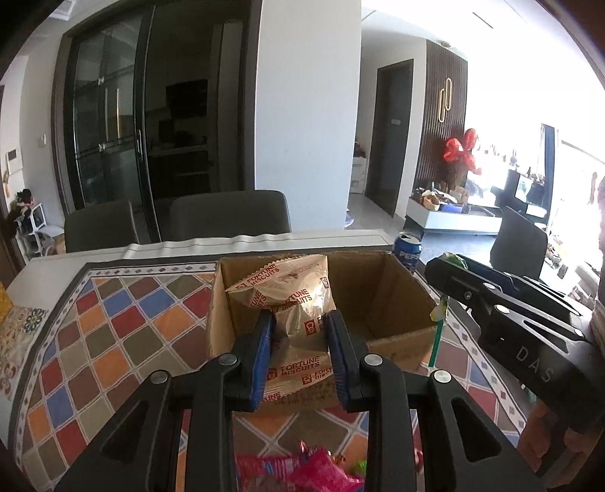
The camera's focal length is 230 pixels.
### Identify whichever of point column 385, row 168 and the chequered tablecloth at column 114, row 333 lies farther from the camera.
Point column 385, row 168 lies farther out.

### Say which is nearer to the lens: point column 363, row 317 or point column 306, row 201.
It looks like point column 363, row 317 is nearer.

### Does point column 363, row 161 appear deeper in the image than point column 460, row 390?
yes

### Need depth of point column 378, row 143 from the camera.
Its depth is about 3045 millimetres.

